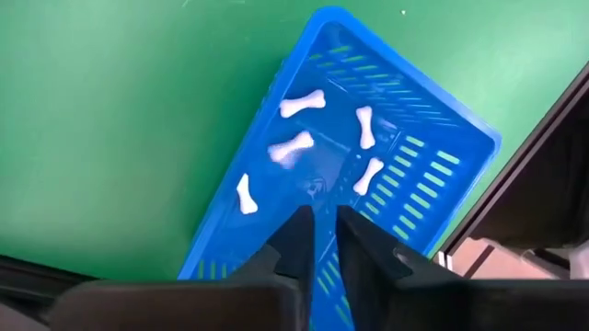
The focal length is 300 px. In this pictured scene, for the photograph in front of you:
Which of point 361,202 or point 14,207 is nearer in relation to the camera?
point 14,207

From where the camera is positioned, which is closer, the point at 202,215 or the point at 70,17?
the point at 70,17

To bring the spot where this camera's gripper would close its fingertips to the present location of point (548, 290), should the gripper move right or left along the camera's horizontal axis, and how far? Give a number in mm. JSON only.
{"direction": "right", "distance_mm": 20}

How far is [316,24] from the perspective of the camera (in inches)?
3.66

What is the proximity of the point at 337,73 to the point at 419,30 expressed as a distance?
5.9 centimetres

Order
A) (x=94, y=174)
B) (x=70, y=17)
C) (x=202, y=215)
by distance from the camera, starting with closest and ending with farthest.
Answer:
(x=70, y=17)
(x=94, y=174)
(x=202, y=215)

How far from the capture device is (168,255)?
16.4 centimetres

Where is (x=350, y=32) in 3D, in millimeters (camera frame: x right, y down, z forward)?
(17, -44, 97)

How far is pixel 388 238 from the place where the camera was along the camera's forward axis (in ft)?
0.255

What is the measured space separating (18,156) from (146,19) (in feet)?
0.251

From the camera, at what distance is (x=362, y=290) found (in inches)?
3.05

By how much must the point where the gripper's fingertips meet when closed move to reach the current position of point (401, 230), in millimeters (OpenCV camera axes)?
(46, 14, 50)

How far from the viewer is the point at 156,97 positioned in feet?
0.428

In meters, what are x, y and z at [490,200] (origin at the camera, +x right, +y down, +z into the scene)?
(0.149, 0.025, 0.228)

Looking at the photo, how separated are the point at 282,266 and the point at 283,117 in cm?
10.1

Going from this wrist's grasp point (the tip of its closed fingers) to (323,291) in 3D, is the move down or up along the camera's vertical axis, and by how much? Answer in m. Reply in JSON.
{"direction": "down", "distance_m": 0.056}

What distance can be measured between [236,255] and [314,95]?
4.01 inches

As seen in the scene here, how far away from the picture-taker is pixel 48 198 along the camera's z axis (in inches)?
5.17

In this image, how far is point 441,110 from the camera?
13.2cm

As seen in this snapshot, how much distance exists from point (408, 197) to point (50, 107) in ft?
0.560

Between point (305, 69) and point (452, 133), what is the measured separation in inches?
3.17

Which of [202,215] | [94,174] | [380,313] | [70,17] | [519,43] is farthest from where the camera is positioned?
[519,43]

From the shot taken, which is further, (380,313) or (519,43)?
(519,43)

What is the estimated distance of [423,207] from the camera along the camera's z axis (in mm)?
155

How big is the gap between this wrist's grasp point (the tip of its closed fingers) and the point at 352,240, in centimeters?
2.6

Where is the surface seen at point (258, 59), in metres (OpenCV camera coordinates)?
(-0.018, -0.051, 0.139)

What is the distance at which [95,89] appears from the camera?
121 mm
